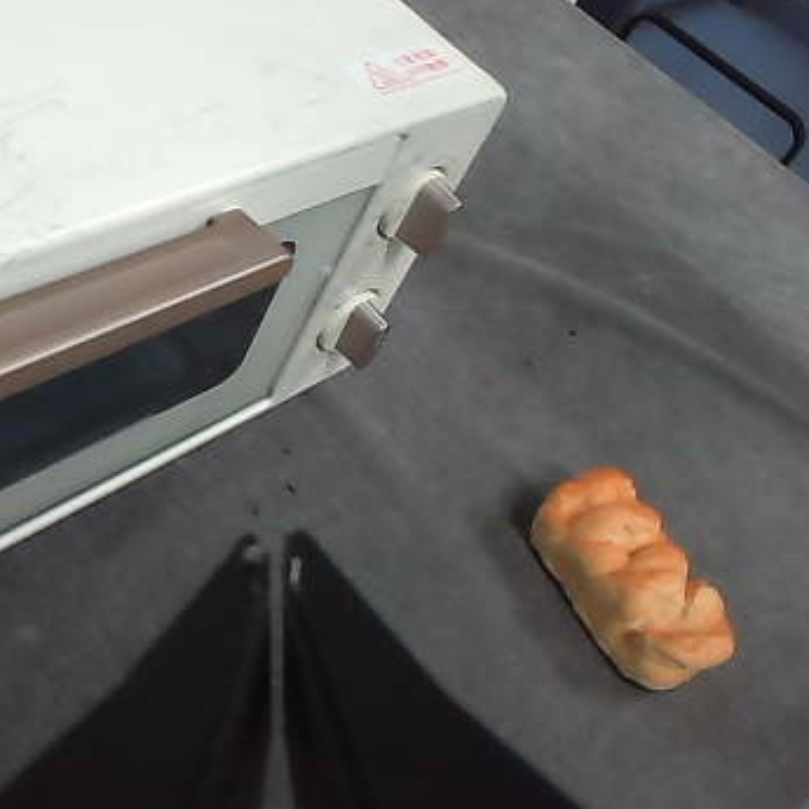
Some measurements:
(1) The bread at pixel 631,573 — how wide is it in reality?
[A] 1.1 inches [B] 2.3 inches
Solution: B
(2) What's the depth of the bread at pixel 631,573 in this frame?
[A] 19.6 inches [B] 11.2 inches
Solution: A
